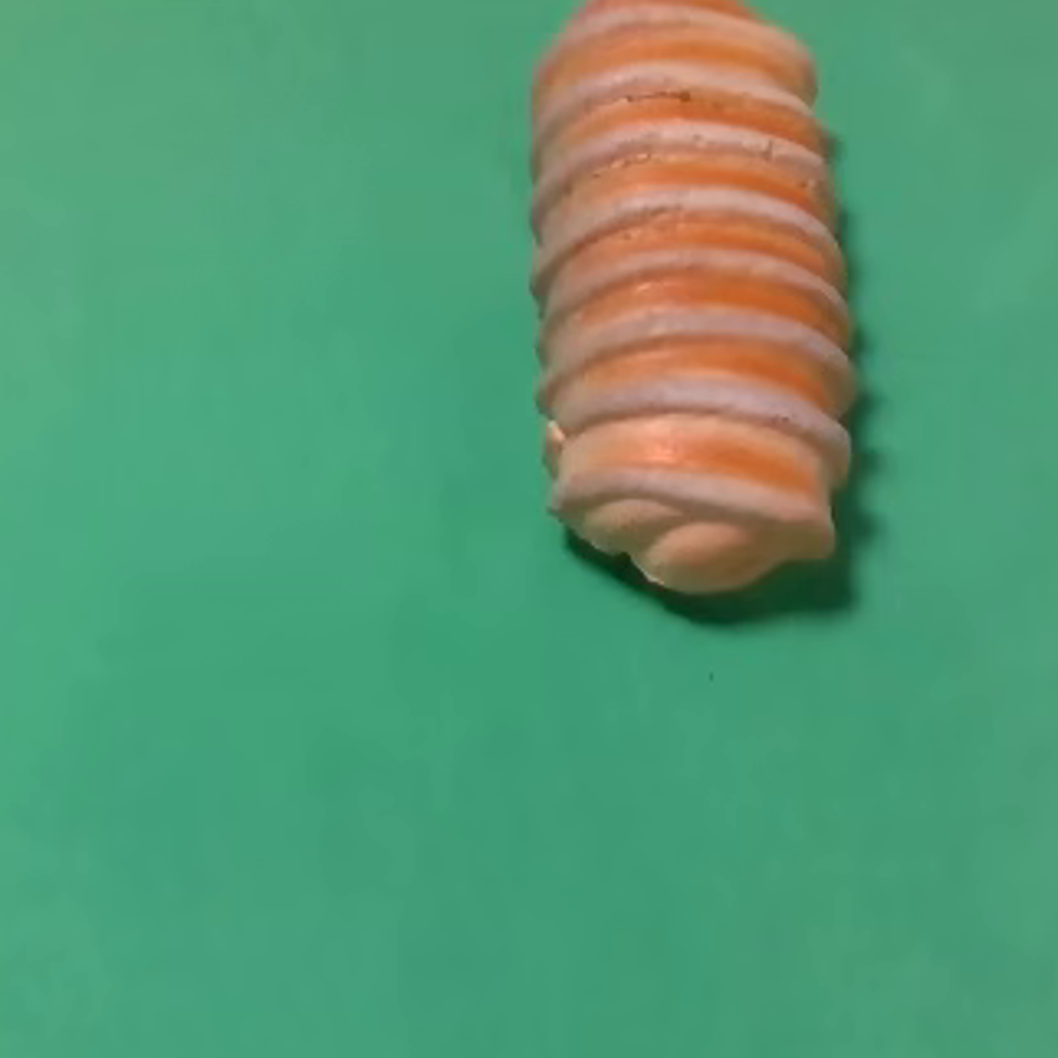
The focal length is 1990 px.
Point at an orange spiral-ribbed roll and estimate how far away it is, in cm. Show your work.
Pixel: (698, 382)
Edges: (537, 293), (842, 276)
Size in the image = √((842 - 537)² + (293 - 276)²) = 305 px
Real size ≈ 6.2 cm
Distance = focal length · real size / size in the image = 1990 · 6.2 / 305 = 40.5 cm
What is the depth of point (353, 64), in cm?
48.2
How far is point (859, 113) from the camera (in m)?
0.471
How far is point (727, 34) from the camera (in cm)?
42.8
